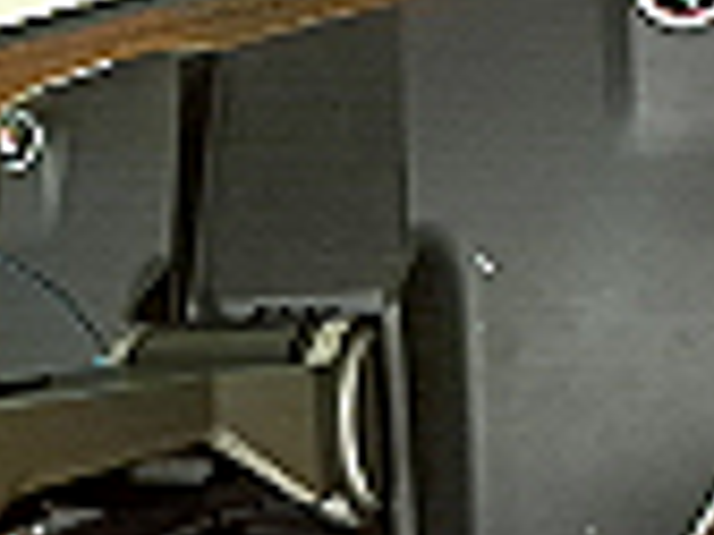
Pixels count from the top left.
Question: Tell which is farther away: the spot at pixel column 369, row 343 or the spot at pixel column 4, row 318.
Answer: The spot at pixel column 4, row 318

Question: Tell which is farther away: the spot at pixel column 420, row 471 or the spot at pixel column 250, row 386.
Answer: The spot at pixel column 420, row 471

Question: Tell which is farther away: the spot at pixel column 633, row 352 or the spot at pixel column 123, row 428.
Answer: The spot at pixel column 633, row 352

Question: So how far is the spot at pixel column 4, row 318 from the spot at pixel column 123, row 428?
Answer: 0.433m

